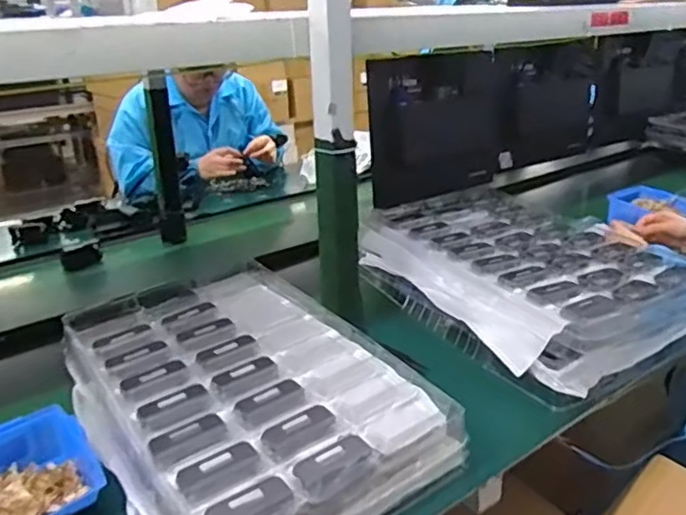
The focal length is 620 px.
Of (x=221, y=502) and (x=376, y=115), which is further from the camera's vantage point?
(x=376, y=115)

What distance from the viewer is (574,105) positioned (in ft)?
5.32

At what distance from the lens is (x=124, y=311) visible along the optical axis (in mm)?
919

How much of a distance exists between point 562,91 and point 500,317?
987 millimetres

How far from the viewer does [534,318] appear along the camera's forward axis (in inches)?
31.00

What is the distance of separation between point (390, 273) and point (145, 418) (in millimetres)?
450

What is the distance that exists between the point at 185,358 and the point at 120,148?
1100 mm

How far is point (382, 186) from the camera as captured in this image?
1297mm

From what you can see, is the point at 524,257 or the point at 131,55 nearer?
the point at 131,55

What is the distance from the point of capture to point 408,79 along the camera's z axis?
1220 mm

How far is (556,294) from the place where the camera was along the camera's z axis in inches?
32.51

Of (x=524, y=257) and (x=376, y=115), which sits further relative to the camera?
(x=376, y=115)

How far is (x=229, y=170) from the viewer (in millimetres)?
1595

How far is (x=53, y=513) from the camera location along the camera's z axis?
2.063 feet

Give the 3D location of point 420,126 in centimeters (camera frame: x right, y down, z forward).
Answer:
(16.3, -27.6, 126.5)

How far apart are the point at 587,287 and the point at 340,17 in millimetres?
491

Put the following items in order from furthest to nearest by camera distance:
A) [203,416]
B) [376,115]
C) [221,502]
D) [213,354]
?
[376,115], [213,354], [203,416], [221,502]

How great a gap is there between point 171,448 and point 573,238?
2.307 feet

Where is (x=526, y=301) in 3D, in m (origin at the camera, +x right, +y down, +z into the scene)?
(0.248, 0.058, 0.821)

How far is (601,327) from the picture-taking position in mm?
763

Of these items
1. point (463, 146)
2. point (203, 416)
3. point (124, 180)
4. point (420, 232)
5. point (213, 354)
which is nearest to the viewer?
point (203, 416)

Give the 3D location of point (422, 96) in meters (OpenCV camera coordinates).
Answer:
(0.165, -0.334, 1.246)

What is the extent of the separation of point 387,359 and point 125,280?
713 mm
